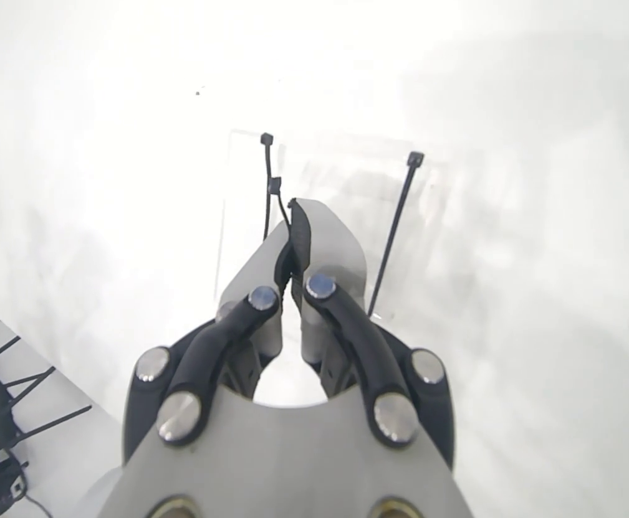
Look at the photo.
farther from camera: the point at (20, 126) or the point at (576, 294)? the point at (20, 126)
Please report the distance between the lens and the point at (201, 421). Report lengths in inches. 2.5 in
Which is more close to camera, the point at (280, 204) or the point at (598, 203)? the point at (598, 203)
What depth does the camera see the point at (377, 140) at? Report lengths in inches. 5.4 in
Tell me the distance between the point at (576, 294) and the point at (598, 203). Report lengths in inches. 1.5 in
